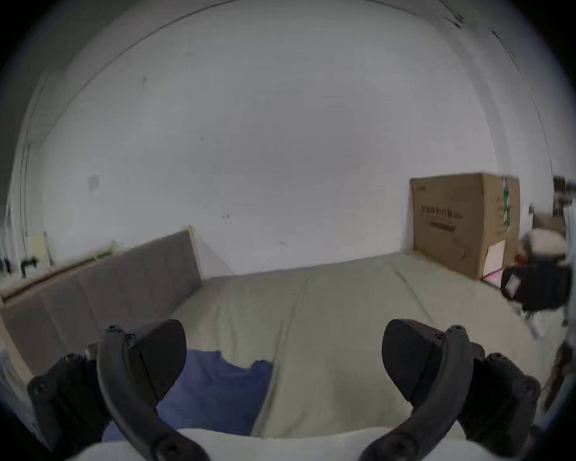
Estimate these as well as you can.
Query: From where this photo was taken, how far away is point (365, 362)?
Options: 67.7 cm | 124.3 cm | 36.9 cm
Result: 36.9 cm
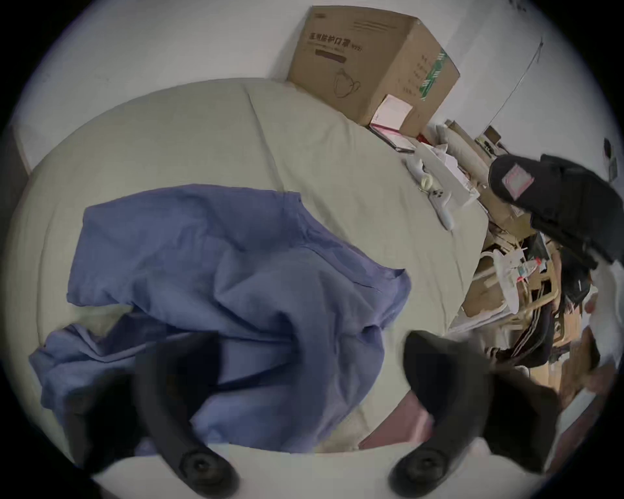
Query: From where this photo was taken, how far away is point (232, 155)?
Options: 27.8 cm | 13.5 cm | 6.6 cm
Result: 27.8 cm
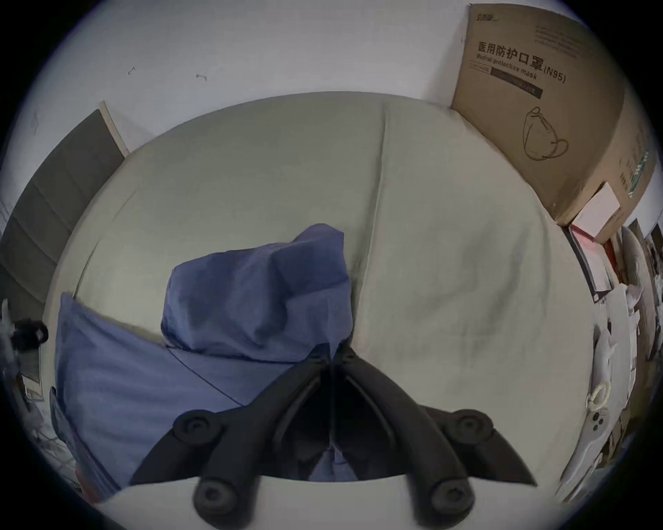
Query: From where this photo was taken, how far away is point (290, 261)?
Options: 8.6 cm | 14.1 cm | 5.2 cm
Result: 14.1 cm
